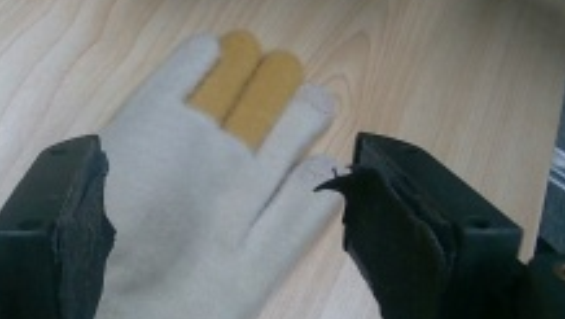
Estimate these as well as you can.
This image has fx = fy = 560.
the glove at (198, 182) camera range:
0.224 meters
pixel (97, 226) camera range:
0.095 meters
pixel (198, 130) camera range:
0.228 meters
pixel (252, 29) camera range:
0.291 meters
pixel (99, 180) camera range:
0.099 meters
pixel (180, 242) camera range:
0.211 meters
